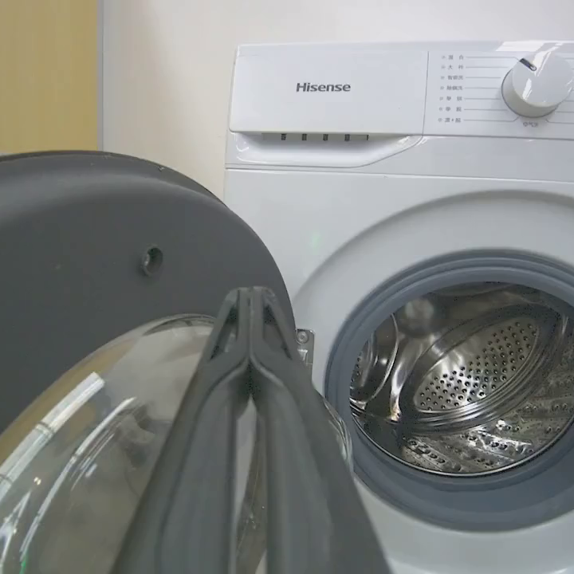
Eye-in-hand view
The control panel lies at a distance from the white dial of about 0.058m.
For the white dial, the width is 0.064m.
